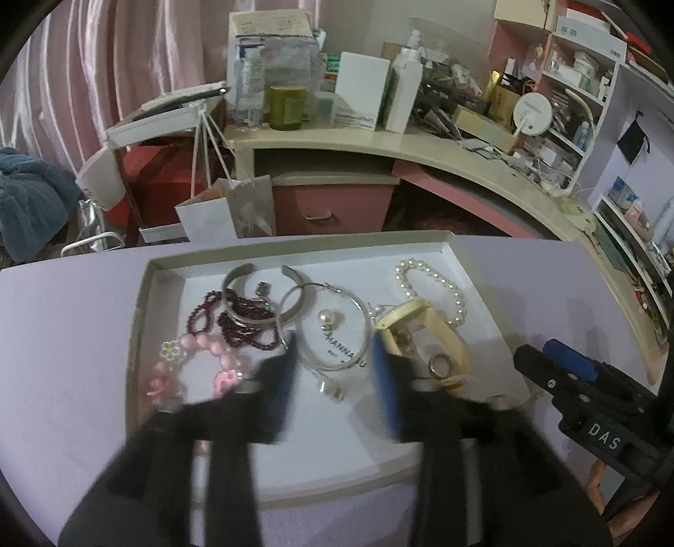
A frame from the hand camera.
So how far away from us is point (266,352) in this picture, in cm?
about 17.5 centimeters
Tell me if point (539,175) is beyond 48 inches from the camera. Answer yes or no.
no
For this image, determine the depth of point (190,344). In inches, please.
about 6.4 inches
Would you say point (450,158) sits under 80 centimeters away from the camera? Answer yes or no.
yes
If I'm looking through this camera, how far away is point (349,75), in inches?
about 17.4 inches
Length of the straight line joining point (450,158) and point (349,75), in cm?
about 30.2 centimeters
